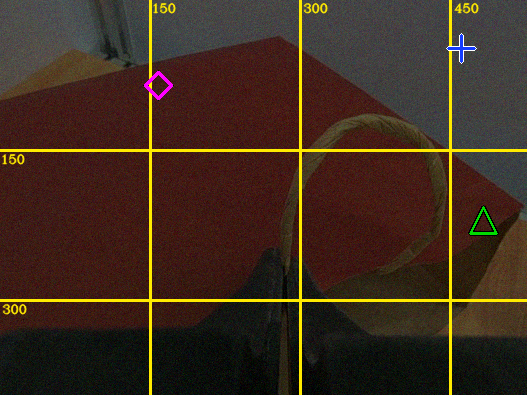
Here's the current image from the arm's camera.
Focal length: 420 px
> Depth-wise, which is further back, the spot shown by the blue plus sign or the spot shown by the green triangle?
the spot shown by the blue plus sign
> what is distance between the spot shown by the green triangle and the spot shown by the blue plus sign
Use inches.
9.7 in
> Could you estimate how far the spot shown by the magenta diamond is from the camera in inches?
10.8 in
